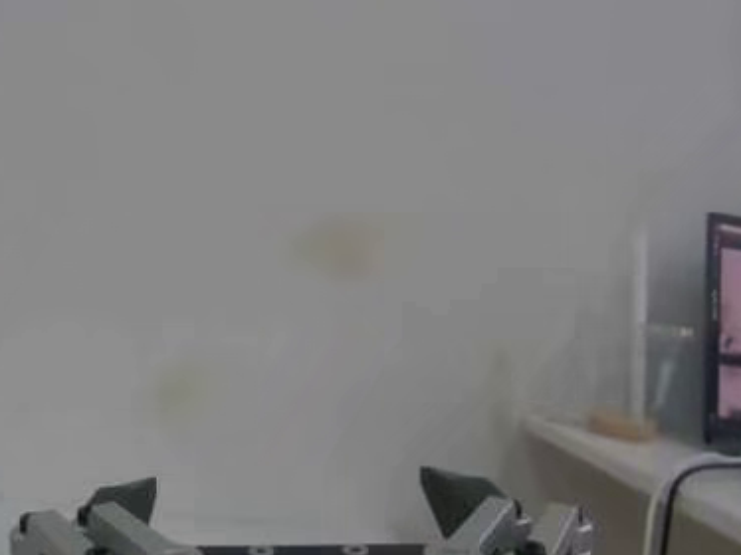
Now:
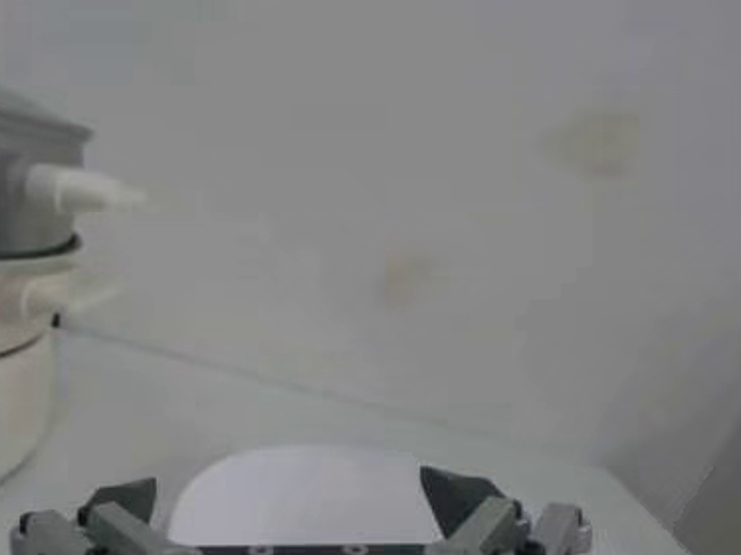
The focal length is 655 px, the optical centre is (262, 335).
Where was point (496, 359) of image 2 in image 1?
[278, 448]
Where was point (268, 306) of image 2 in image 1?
[50, 427]
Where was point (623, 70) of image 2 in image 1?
[344, 179]
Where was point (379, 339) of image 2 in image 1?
[165, 445]
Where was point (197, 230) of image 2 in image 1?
out of view
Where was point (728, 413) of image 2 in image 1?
[485, 466]
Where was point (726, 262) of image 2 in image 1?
[458, 335]
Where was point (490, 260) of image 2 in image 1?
[257, 357]
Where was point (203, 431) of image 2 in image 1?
out of view
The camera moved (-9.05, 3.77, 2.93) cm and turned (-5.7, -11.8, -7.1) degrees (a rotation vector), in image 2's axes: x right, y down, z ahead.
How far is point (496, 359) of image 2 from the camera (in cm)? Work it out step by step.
Same point in image 1: (278, 448)
Lens distortion: small
With the camera's turn undone = (278, 448) rotated by (5.7, 11.8, 7.1) degrees = (404, 393)
Parallax in x = 404 - 496 = -92 px
Pixels from centre = 404 - 262 = 142 px
Depth = (focal length · move right - pixels from centre · move ahead) / parallax = (655 · (-9.05) - 142 · 2.93) / (-92) = (-5927.75 - 416.06) / (-92) = -6343.81 / (-92) = 69.0 cm
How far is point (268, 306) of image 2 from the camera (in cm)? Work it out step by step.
Same point in image 1: (50, 427)
Lens distortion: small
With the camera's turn undone = (50, 427) rotated by (5.7, 11.8, 7.1) degrees = (187, 341)
Parallax in x = 187 - 268 = -81 px
Pixels from centre = 187 - 262 = -75 px
Depth = (focal length · move right - pixels from centre · move ahead) / parallax = (655 · (-9.05) - (-75) · 2.93) / (-81) = (-5927.75 - (-219.75)) / (-81) = -5708 / (-81) = 70.5 cm
